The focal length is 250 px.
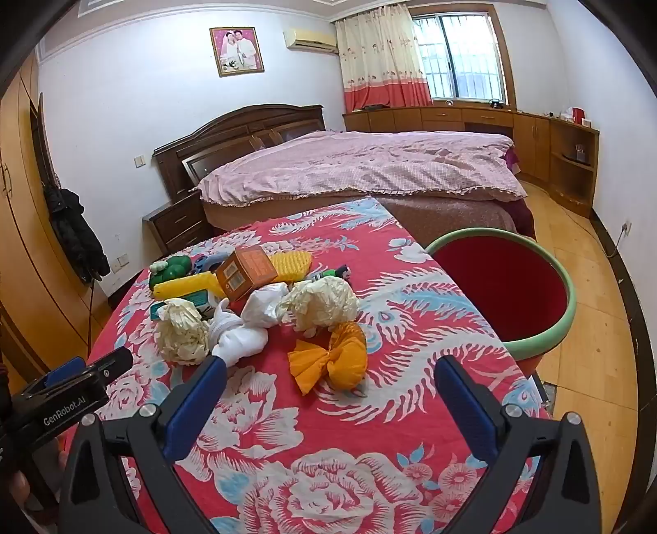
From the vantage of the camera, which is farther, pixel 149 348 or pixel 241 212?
pixel 241 212

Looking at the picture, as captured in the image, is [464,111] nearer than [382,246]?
No

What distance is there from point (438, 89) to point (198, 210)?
3.326 m

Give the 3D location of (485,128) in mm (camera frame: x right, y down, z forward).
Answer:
(1743, -1754, 2015)

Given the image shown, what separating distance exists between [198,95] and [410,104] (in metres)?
2.506

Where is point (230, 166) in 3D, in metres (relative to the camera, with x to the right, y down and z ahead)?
(-0.796, -0.957, 1.760)

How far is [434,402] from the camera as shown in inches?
6.10

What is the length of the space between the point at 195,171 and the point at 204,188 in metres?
0.310

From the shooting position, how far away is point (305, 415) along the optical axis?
0.171 m

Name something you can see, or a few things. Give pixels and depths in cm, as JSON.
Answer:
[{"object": "crumpled orange paper wad", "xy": [333, 362], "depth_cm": 18.8}]

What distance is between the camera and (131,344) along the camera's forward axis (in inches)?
11.03

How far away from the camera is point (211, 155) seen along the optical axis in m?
1.816

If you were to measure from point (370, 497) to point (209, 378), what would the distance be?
0.121 metres

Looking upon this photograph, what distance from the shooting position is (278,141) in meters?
2.268

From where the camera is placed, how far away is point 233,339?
0.666 ft

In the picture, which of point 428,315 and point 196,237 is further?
point 196,237

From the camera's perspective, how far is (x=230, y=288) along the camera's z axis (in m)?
0.261

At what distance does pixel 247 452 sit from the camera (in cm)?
15.1
